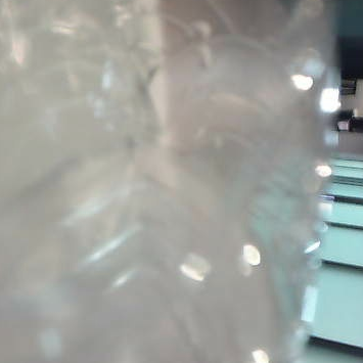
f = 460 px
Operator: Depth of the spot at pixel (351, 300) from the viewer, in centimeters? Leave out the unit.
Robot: 249.4
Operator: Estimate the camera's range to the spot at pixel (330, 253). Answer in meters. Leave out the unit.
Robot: 3.235
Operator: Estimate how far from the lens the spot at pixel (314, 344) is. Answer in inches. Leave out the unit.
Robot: 80.1
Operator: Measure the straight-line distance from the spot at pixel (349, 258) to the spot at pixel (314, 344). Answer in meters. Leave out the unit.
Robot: 1.258
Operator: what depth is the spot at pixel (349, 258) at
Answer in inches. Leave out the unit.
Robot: 124.2
